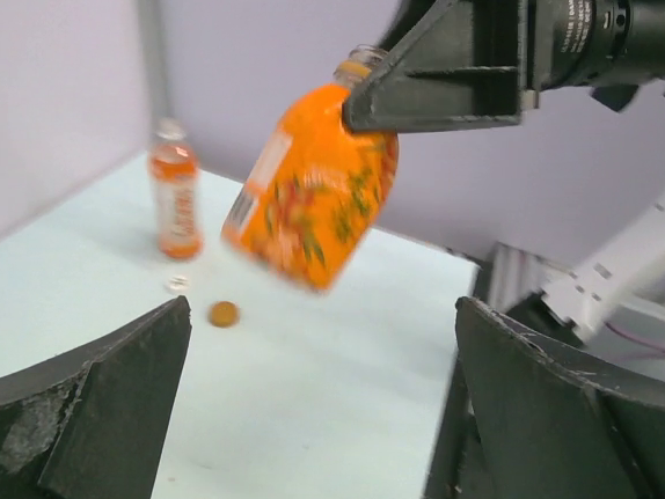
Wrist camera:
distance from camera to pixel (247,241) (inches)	8.4
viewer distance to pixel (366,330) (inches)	25.3
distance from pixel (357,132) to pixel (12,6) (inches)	26.0
